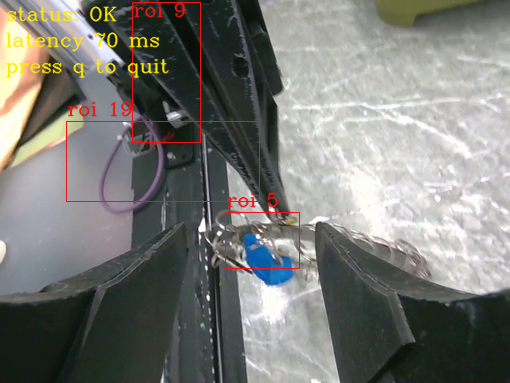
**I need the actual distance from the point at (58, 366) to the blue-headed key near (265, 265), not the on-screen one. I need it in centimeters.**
12.2 cm

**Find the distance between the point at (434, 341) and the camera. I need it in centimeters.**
5.2 cm

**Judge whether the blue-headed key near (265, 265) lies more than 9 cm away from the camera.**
Yes

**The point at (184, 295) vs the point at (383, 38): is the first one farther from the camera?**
No

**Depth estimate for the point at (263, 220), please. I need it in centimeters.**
41.6 cm

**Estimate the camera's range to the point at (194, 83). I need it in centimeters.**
14.3 cm

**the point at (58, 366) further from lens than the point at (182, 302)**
No

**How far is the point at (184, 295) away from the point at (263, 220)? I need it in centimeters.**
13.9 cm

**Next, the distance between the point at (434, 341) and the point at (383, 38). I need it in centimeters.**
55.6 cm

